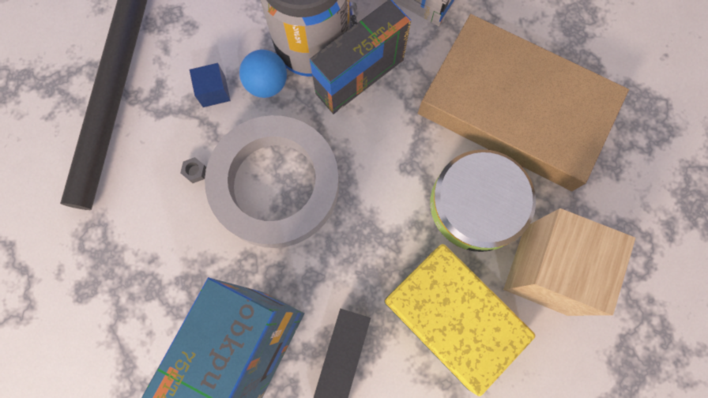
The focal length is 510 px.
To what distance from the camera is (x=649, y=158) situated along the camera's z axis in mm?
468

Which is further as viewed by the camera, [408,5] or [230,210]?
[408,5]

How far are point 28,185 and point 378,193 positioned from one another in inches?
12.48

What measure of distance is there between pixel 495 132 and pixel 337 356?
231mm

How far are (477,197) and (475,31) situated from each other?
0.16m

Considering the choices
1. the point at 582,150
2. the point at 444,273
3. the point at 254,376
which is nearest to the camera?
the point at 254,376

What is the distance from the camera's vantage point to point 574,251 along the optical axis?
0.37 m

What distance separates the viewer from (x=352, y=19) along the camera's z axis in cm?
49.0

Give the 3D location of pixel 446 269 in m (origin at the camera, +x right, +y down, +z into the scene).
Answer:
(0.074, 0.057, 0.411)

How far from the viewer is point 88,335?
0.43 metres

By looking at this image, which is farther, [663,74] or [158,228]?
[663,74]

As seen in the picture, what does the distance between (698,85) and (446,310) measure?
0.33m

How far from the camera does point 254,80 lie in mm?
445

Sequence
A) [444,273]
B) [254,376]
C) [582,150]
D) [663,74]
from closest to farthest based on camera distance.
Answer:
[254,376] → [444,273] → [582,150] → [663,74]

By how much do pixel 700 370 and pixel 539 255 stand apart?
7.42 inches

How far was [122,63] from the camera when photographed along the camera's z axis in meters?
0.47

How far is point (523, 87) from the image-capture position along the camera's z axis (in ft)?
1.48

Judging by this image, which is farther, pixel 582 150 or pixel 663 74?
pixel 663 74

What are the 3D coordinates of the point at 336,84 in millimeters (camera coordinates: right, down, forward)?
(-15, -95, 423)

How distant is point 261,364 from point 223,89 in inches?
9.87

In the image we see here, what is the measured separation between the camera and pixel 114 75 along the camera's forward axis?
461 mm

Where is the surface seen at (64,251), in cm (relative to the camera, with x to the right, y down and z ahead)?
(-25.5, 4.6, 44.8)

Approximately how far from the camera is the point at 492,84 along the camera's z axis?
1.479 ft
